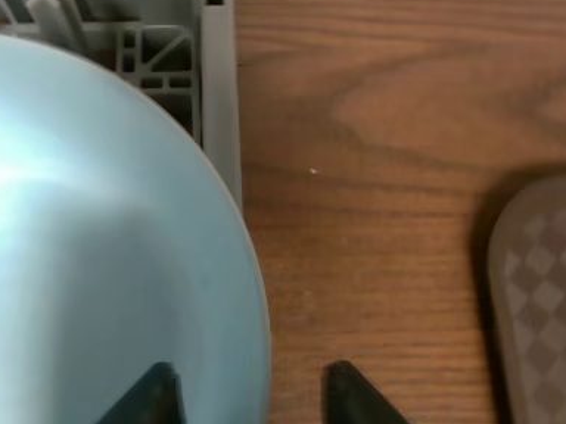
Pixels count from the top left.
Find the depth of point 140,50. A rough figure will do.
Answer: Close to 23 cm.
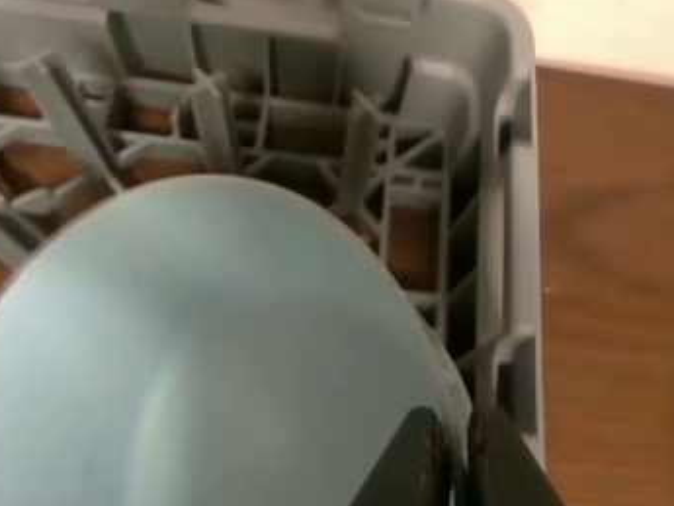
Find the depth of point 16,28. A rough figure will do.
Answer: Close to 28 cm.
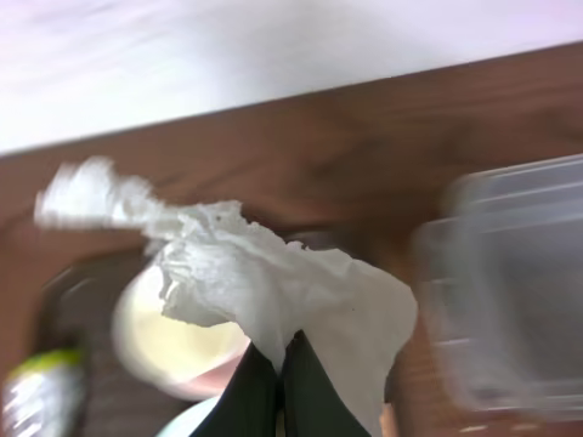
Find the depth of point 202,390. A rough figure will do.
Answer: Close to 26 cm.
